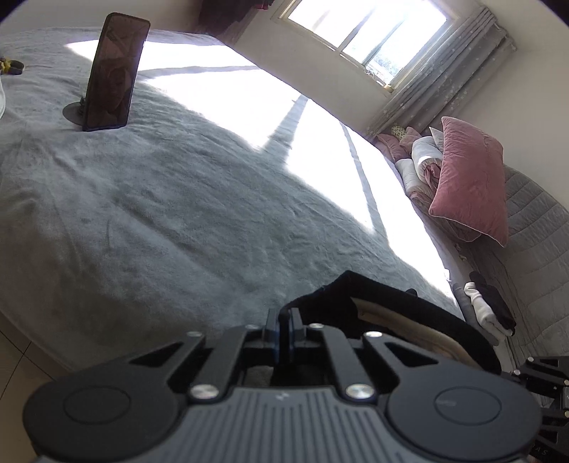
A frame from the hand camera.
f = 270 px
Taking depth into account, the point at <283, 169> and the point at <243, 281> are 11.3 in apart.
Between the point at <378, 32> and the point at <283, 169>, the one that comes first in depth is the point at <283, 169>.
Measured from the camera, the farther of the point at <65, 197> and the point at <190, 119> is the point at <190, 119>.
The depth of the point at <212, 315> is 7.8 in.
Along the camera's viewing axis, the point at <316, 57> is 80.4 in out.
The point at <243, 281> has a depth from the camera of 9.6 in.
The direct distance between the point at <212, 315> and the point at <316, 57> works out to 105.2 in.
